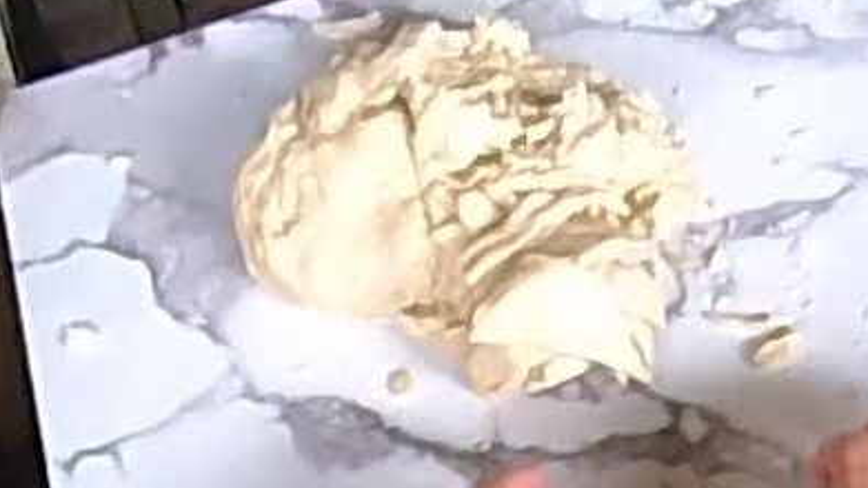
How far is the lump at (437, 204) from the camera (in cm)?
51.4
